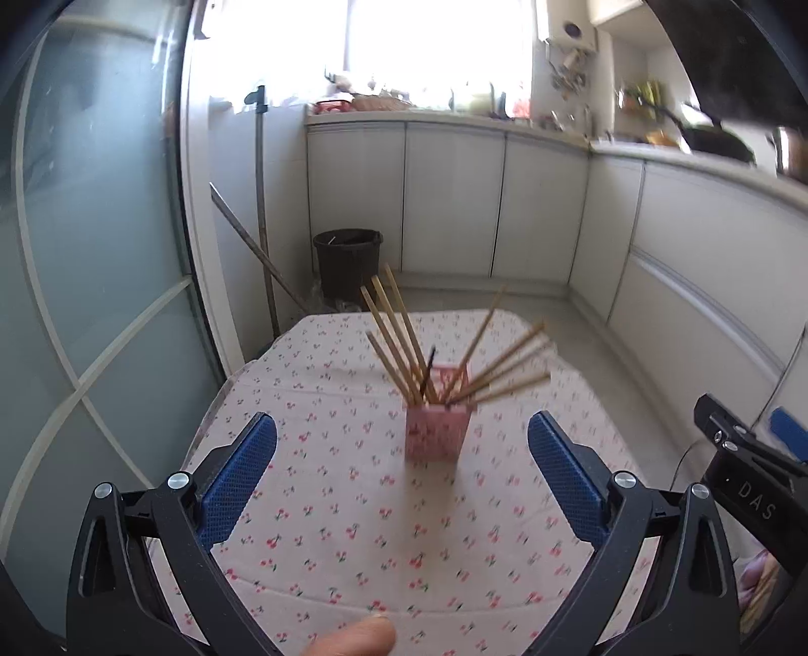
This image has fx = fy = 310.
Question: To pick up the dark round bucket, how wide is it across?
Answer: Probably around 8.7 inches.

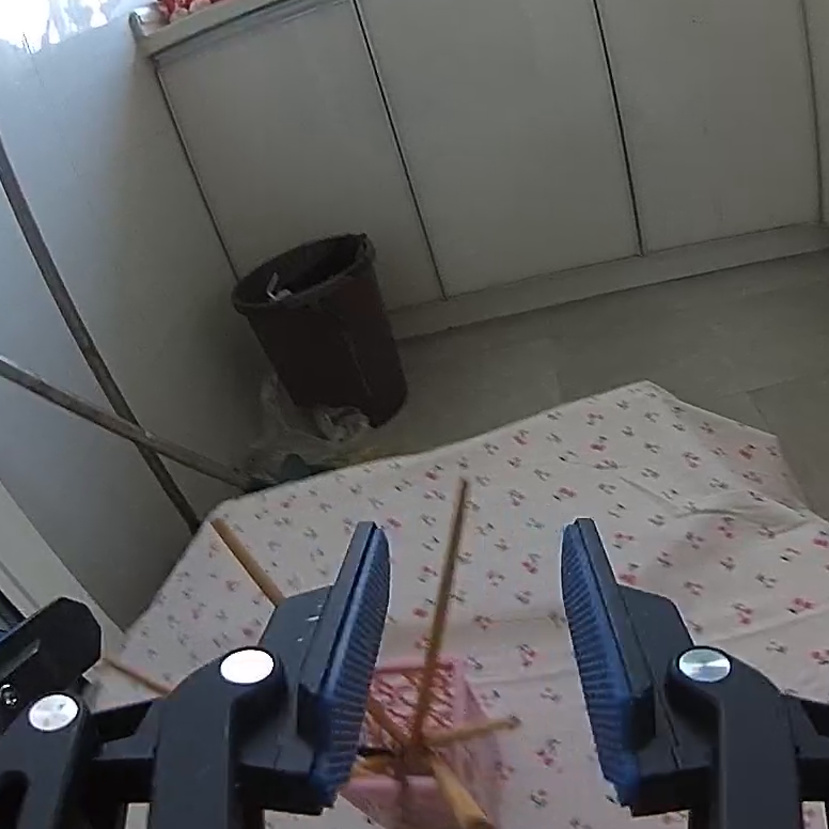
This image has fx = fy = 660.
Question: To pick up the dark bin, how wide is it across?
Answer: Probably around 8.4 inches.

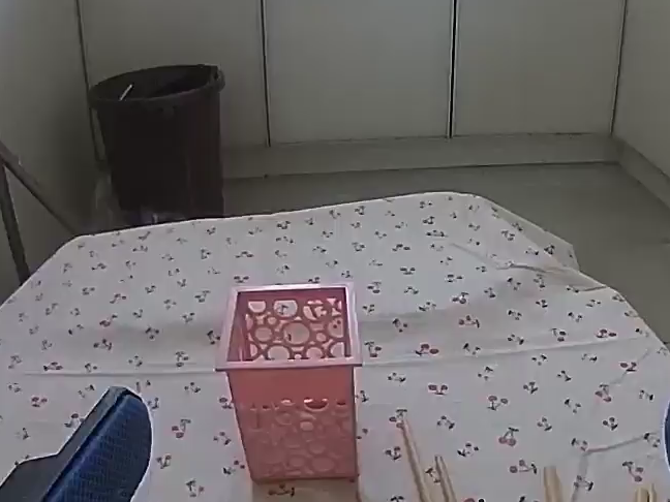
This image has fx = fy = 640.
Question: To pick up the pink perforated basket, how wide is it across?
Answer: Probably around 2.7 inches.

